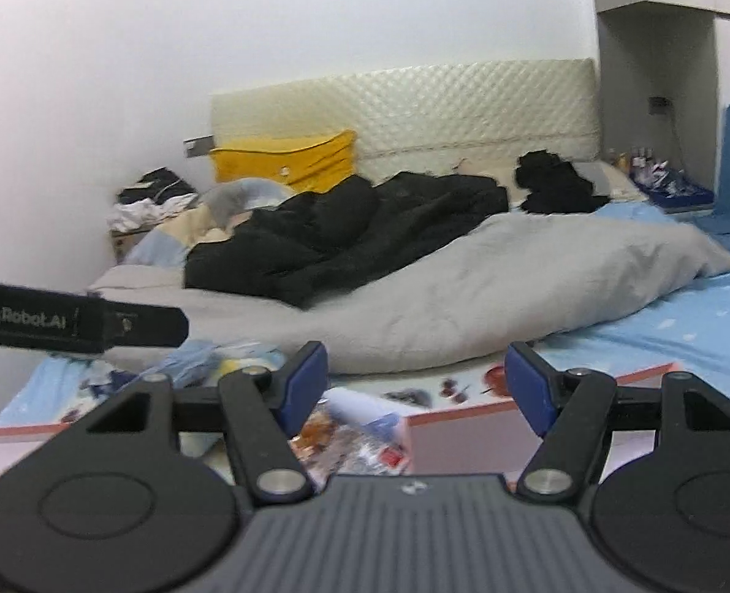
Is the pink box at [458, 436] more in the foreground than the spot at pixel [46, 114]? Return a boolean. True
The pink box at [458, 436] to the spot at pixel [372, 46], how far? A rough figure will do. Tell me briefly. Looks like 184 cm.
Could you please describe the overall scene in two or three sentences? The photo shows an untidy bedroom with a bed against the far wall, covered with a rumpled grey cover, a dark bundle and a yellow item near the headboard. In front of the bed are open boxes with reddish edges and a jumble of small, colourful items. Parts of a black gripper fill the foreground, and a black bar with white lettering reaches in from the left.
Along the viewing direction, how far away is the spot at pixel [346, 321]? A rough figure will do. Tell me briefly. Maybe 77 cm.
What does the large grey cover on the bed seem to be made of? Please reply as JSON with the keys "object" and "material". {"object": "large grey cover", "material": "fabric"}
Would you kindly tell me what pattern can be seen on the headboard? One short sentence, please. It has a quilted, diamond-like pattern.
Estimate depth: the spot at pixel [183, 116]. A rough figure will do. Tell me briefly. Estimated at 202 cm.
